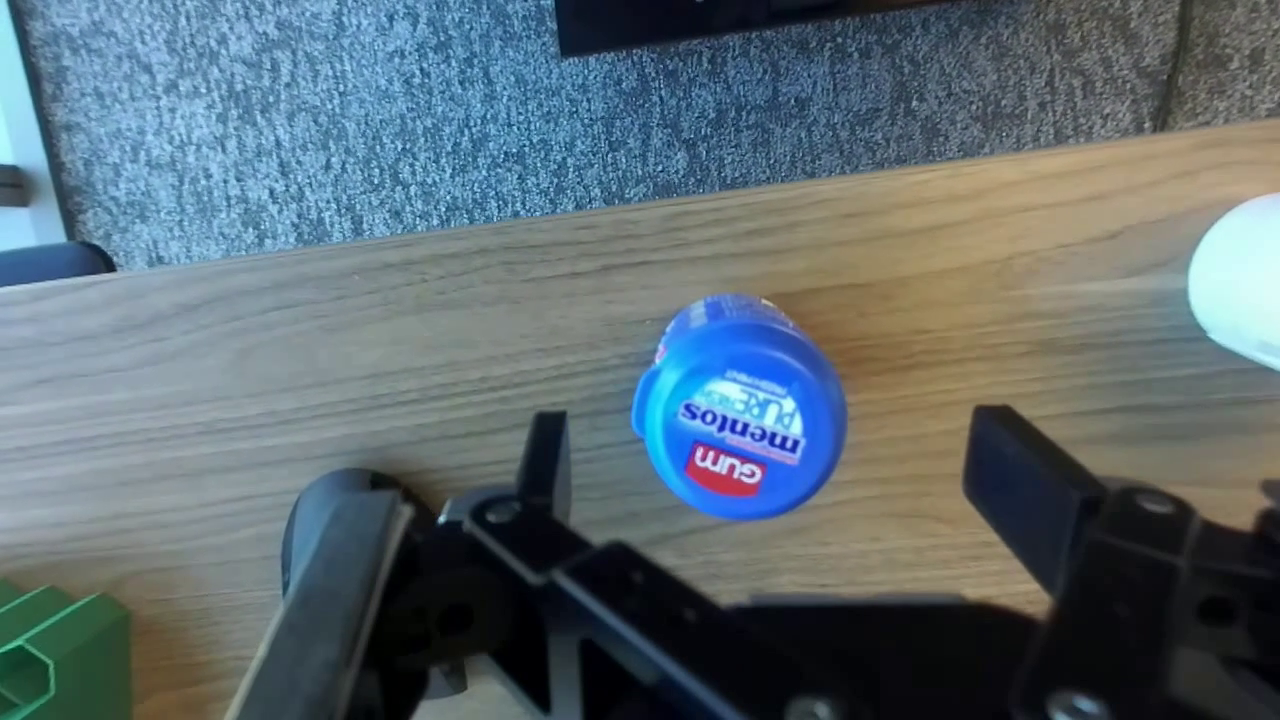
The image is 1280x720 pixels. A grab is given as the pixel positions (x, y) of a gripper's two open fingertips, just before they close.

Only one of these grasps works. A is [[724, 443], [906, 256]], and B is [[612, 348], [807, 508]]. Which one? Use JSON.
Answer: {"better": "B", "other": "finger_hits_object"}

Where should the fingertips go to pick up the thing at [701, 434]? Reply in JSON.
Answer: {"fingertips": [[602, 417], [870, 381]]}

